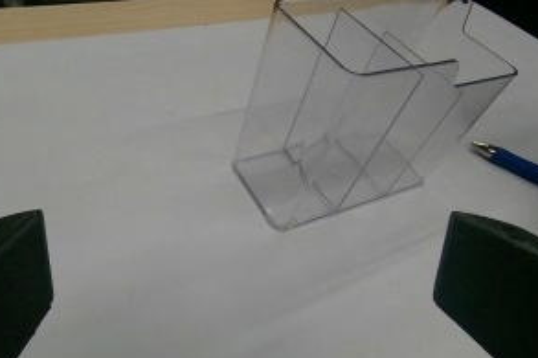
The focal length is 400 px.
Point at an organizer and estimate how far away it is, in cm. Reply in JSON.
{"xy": [377, 79], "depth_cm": 15.5}
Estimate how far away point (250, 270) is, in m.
0.209
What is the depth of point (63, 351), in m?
0.170
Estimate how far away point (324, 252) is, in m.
0.224
